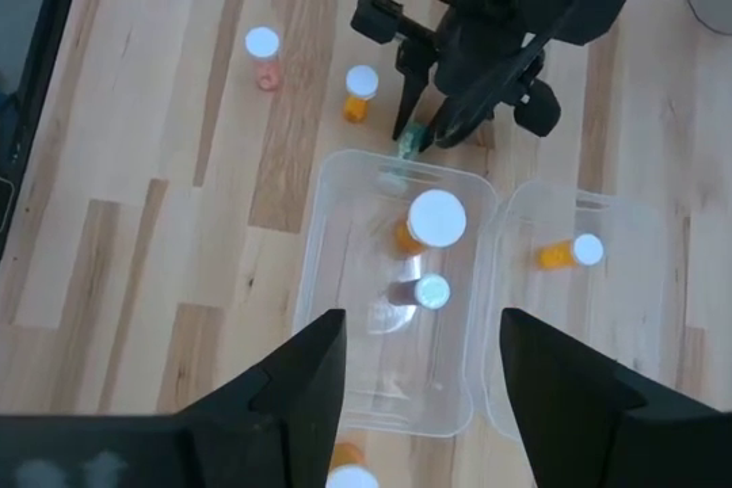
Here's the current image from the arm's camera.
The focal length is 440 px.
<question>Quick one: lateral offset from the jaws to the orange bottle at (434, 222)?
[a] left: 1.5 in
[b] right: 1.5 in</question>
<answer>b</answer>
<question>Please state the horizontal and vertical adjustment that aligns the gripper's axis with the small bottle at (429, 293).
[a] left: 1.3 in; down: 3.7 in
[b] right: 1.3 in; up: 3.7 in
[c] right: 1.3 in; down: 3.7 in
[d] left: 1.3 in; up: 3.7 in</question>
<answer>c</answer>
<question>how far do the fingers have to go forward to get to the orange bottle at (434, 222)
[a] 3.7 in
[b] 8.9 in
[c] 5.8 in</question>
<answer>b</answer>
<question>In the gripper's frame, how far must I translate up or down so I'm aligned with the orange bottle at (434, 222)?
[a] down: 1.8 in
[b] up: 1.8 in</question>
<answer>a</answer>
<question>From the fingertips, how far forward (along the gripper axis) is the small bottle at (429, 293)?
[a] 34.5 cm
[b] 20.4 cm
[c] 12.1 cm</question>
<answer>b</answer>
